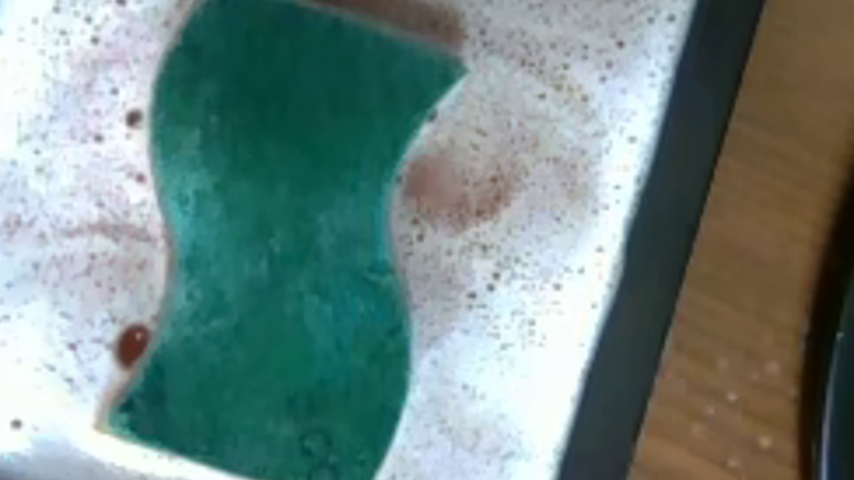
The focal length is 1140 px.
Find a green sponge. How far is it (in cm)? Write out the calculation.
Position in the image: (302, 96)
Edges: (241, 474), (320, 7)
Span in pixels = sqrt((320 - 241)^2 + (474 - 7)^2) = 474 px
Real span ≈ 11.4 cm
Distance = focal length * real span / span in pixels = 1140 * 11.4 / 474 = 27.4 cm
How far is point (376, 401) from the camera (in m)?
0.280
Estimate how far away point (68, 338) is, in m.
0.283
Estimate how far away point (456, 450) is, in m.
0.301
